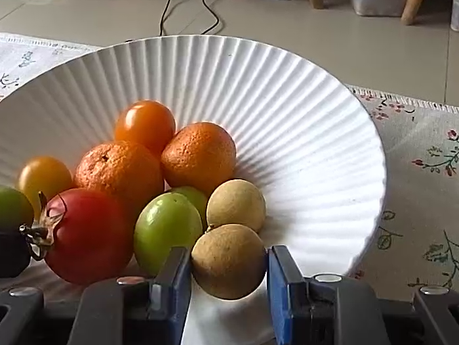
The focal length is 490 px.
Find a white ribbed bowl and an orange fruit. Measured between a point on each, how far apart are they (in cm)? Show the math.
White ribbed bowl: at (309, 144), depth ≈ 23.3 cm
Orange fruit: at (200, 153), depth ≈ 22.2 cm
Difference across the image ≈ 5.2 cm
Depth difference = 23.3 - 22.2 = 1.1 cm
Distance = sqrt(difference across the image^2 + depth difference^2) = sqrt(5.2^2 + 1.1^2) = 5.3 cm
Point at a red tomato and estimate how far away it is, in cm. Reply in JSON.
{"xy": [91, 248], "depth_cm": 17.5}
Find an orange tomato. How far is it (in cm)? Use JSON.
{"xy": [145, 123], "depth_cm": 23.8}
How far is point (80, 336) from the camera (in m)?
0.073
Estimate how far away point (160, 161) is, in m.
0.229
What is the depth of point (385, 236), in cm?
22.4
